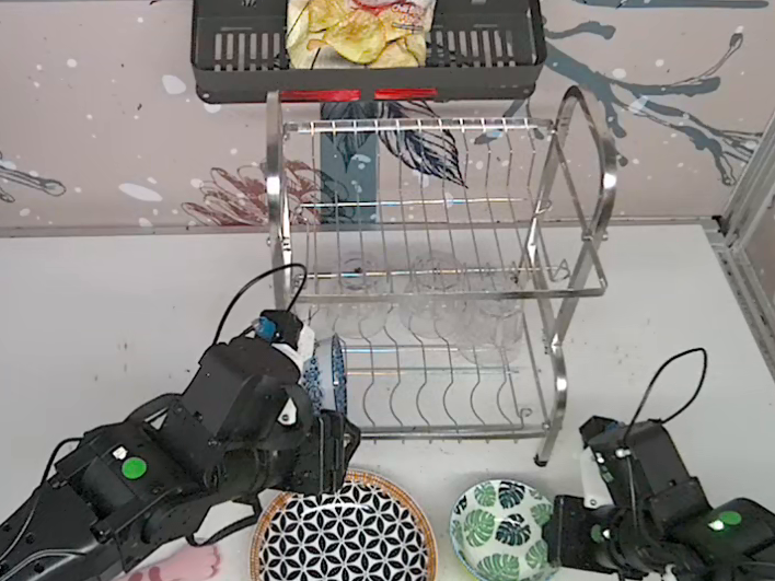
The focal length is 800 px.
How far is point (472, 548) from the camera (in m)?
0.86
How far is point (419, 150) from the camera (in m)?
1.19
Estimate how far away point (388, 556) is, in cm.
87.6
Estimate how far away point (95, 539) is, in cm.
47.4
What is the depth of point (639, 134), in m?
1.16
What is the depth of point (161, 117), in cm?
112.0
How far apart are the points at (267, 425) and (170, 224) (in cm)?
76.0
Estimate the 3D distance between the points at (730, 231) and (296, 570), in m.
0.88
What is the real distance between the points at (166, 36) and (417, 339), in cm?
51.0
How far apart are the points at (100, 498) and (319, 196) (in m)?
0.80
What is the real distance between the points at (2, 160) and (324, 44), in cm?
56.4
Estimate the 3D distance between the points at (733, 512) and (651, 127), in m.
0.70
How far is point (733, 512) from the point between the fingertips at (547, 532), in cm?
26.7
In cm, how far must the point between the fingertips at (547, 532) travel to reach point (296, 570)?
27.6
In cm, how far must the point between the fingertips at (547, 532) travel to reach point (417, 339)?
29.1
